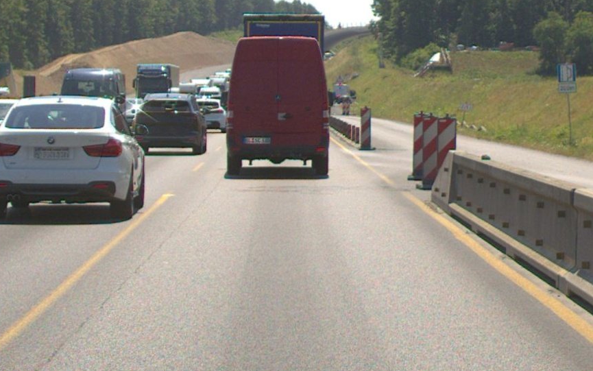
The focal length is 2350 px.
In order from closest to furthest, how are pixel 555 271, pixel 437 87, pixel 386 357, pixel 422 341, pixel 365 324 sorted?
pixel 386 357 < pixel 422 341 < pixel 365 324 < pixel 555 271 < pixel 437 87

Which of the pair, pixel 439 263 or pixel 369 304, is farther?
pixel 439 263

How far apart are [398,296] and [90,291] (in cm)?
241

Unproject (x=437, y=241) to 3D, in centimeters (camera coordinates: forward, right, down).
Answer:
(2446, 147, 58)

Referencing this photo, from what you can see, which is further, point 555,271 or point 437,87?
point 437,87

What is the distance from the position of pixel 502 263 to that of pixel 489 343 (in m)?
6.52

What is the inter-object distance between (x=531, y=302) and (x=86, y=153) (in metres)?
10.9

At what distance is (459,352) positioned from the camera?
13995mm

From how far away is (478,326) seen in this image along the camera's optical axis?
51.2 feet

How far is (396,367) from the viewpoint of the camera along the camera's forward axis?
13.1m

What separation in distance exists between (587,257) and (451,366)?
5712 millimetres

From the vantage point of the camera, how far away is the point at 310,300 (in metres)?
17.6

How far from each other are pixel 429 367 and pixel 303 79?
30603 mm

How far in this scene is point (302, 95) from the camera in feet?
143

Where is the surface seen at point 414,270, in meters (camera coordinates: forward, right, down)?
(20.37, 1.02, 0.73)

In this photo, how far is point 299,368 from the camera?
13082 millimetres

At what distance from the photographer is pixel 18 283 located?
61.9 ft

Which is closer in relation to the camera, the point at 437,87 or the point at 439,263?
the point at 439,263

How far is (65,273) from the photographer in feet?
64.9

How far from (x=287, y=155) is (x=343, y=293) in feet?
83.4

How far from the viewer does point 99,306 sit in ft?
56.3

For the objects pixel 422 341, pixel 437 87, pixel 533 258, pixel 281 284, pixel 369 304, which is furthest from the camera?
pixel 437 87

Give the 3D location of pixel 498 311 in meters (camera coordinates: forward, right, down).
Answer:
(16.53, 1.42, 0.88)
